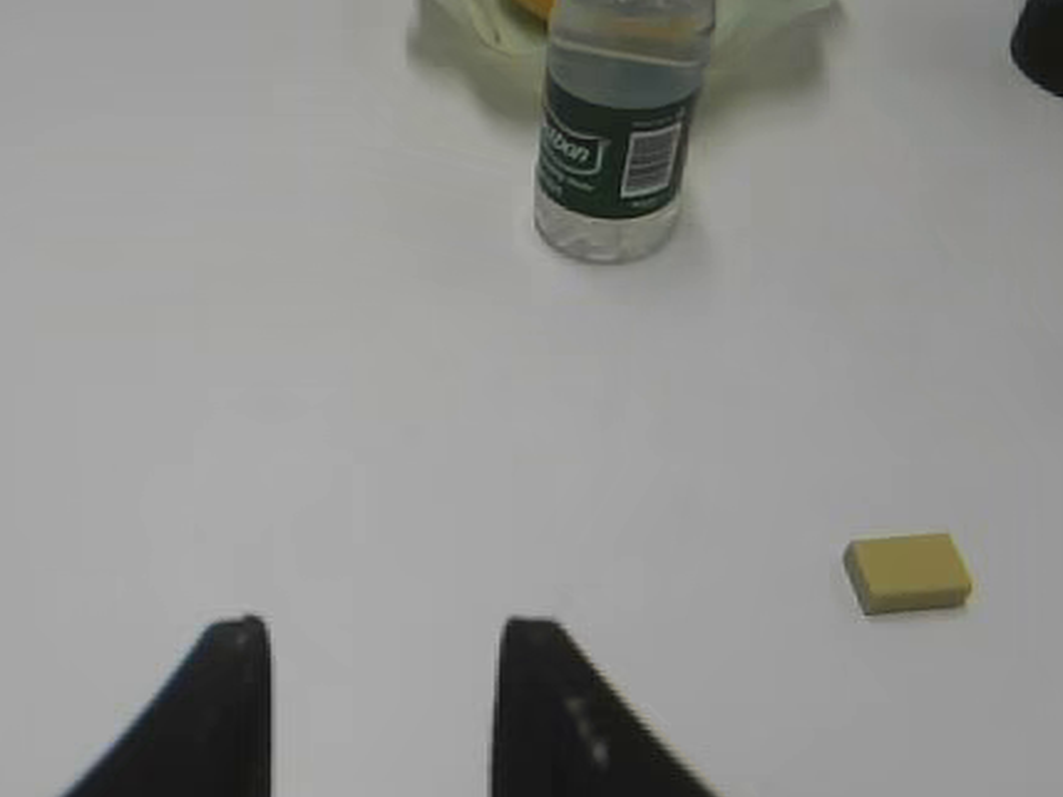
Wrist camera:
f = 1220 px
Toward the yellow eraser, the bottle must move in the image in this vertical direction: down.
Left/right direction to push the yellow eraser to the bottle: left.
